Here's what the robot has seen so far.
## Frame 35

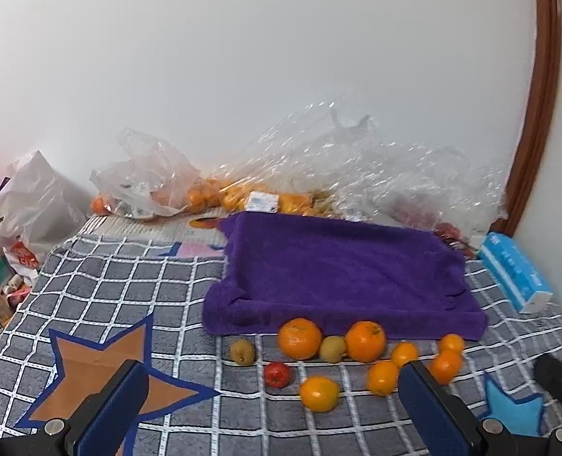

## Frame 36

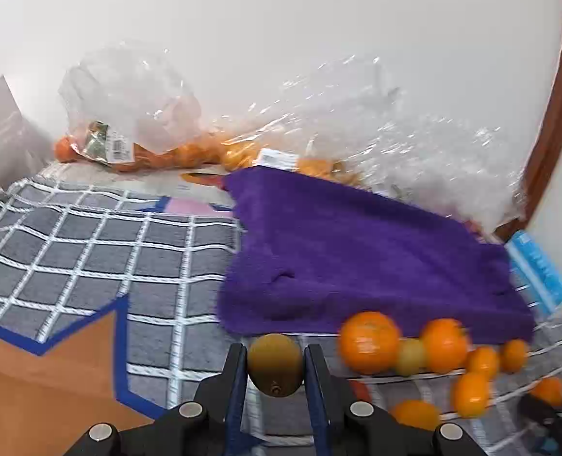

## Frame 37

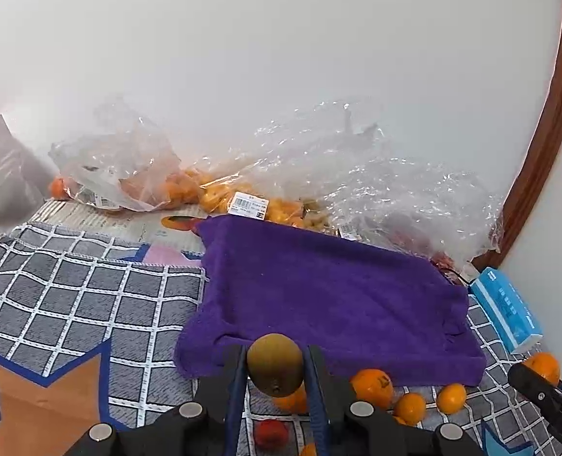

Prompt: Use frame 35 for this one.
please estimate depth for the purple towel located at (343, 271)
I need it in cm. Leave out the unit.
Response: 40.8

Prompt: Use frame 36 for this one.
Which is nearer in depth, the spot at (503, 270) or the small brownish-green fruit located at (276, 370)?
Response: small brownish-green fruit located at (276, 370)

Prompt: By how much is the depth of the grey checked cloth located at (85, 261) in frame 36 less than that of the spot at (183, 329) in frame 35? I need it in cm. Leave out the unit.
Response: 9.5

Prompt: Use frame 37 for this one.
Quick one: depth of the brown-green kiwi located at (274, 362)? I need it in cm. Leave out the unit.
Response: 10.3

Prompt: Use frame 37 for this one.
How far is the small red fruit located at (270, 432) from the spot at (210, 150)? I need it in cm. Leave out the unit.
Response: 42.9

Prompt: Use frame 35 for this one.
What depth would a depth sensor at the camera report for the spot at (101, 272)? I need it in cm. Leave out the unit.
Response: 34.5

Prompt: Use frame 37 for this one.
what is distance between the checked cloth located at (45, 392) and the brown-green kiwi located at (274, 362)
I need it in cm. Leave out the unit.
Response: 18.8

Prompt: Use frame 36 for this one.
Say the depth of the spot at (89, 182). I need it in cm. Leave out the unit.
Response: 29.0

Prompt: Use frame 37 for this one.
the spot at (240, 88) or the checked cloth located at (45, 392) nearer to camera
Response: checked cloth located at (45, 392)

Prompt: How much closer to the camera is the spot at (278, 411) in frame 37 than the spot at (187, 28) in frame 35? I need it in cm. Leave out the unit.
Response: 24.0

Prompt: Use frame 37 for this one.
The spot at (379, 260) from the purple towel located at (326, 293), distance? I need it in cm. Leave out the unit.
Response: 12.7

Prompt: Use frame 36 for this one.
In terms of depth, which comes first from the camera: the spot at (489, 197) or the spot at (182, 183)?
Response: spot at (182, 183)

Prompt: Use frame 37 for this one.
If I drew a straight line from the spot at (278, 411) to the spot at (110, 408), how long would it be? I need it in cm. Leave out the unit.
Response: 13.1

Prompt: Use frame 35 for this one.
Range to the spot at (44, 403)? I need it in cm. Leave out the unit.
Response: 16.9

